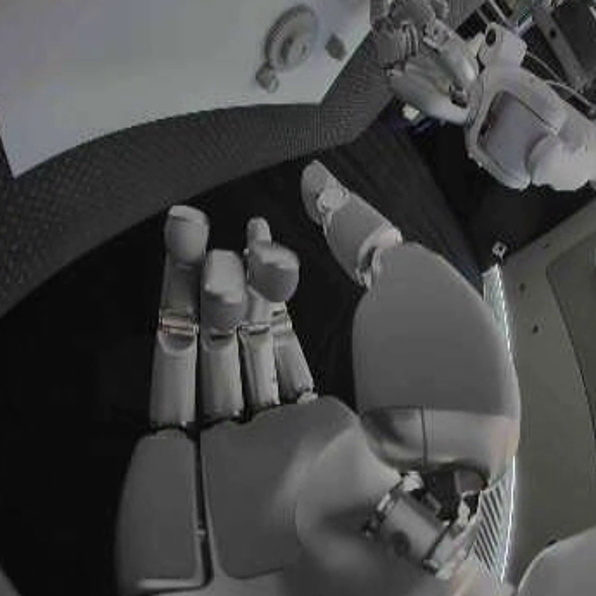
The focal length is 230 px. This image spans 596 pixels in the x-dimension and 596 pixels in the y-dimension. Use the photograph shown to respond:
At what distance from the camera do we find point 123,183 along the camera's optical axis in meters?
0.181

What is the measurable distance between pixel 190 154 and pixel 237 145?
0.078 metres

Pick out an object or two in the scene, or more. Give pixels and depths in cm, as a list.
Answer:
- board (170, 44): 10.7 cm

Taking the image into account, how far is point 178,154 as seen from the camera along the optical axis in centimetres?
21.3

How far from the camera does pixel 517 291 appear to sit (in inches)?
73.08

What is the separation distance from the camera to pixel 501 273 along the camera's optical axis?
2101mm

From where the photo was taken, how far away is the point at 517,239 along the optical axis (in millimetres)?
1963

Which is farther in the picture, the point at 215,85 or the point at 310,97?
the point at 310,97

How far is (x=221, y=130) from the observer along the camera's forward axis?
0.771 feet

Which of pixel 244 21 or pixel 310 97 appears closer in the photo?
pixel 244 21

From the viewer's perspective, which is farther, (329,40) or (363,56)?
(363,56)

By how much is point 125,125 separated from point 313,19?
0.596 ft

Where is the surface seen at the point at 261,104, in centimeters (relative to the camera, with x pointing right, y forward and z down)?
(-4.8, 24.4, -18.9)

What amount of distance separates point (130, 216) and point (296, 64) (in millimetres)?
229

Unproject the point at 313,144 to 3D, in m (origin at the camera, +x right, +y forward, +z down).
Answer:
(0.032, 0.473, -0.276)

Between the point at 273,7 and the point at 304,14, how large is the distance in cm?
3.1

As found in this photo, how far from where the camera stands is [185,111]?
0.561ft

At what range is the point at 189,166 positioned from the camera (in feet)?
0.803
